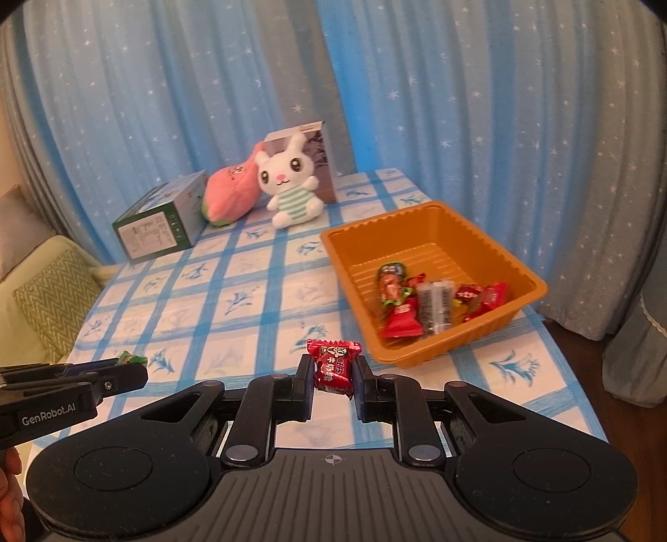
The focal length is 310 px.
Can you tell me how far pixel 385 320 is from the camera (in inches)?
15.32

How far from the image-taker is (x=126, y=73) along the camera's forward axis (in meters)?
0.695

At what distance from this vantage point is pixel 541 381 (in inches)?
10.79

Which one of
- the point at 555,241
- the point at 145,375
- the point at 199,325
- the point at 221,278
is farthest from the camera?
the point at 555,241

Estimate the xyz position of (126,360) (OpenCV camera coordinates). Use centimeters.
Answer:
(-14.3, 4.9, 17.9)

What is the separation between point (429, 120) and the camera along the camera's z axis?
2.426ft

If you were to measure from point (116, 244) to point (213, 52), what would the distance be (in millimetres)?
1035

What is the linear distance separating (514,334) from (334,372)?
0.973 ft

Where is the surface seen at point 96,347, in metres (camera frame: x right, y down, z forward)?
(-0.458, 0.113, 0.474)

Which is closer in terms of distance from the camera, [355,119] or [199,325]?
[199,325]

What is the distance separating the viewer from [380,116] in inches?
30.88

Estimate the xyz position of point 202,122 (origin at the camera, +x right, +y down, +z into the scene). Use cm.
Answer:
(-42.4, -54.2, 85.3)

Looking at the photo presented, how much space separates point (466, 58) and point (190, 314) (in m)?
0.865

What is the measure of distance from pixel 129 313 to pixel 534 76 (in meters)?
1.171

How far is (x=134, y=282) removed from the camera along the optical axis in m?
0.627

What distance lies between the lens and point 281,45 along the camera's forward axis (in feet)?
2.032

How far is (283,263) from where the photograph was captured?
1.816 ft

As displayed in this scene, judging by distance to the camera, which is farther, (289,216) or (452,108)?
(452,108)

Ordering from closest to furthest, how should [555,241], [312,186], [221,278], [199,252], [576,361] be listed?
[221,278] < [312,186] < [199,252] < [555,241] < [576,361]

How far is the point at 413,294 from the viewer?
1.290 feet

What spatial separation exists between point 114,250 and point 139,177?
1.628ft

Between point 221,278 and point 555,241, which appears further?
point 555,241

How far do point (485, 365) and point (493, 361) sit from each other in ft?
0.038
